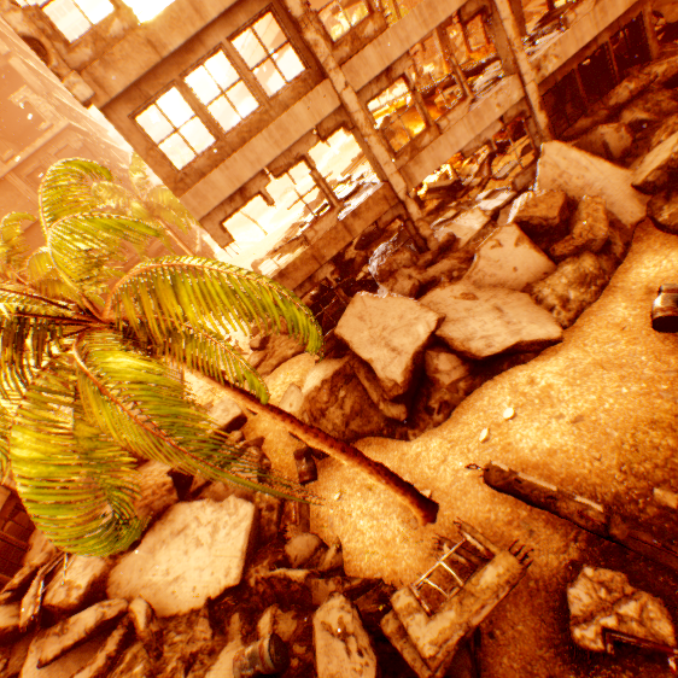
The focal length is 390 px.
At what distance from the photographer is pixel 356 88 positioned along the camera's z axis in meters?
9.70

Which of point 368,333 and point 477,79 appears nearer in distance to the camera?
point 368,333

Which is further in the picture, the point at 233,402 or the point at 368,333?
the point at 233,402

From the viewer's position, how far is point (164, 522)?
36.2ft

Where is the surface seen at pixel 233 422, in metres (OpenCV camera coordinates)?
(-3.74, 2.93, 13.77)

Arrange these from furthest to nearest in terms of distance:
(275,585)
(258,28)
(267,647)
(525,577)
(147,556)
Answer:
(258,28), (147,556), (275,585), (267,647), (525,577)

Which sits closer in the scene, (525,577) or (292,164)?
(525,577)

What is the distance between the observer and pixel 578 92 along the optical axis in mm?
12018

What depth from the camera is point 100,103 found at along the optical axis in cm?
813

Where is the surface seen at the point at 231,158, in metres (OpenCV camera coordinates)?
(-2.67, -4.48, 9.33)

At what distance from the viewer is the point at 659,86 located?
36.9 feet

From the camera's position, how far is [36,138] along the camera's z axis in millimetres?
32809

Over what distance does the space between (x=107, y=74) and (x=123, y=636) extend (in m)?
12.3

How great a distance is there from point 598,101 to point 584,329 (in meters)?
8.04

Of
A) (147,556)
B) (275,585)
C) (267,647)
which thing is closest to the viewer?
(267,647)

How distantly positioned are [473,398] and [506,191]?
7788 millimetres

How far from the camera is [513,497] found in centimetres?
708

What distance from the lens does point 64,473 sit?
478 cm

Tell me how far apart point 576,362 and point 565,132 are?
8726 millimetres

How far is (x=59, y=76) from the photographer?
25.4 ft

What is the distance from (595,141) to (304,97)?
8395 mm

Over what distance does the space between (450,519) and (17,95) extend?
3434 cm

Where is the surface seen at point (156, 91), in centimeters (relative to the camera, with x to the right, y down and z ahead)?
(-415, -564, 847)
